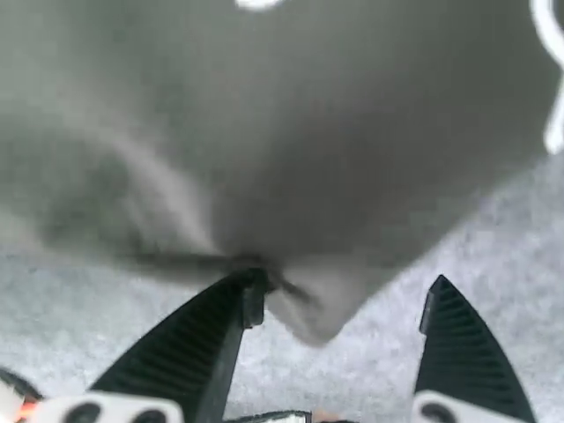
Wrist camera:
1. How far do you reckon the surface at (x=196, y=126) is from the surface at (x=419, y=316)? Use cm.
12.2 cm
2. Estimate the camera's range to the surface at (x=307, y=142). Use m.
About 0.108 m from the camera.
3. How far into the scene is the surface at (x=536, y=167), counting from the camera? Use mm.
Roughly 114 mm from the viewpoint.
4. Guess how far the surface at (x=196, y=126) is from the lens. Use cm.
10.4 cm or so.
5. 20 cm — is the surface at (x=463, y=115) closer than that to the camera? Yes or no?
Yes.
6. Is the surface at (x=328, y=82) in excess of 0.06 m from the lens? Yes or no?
Yes.
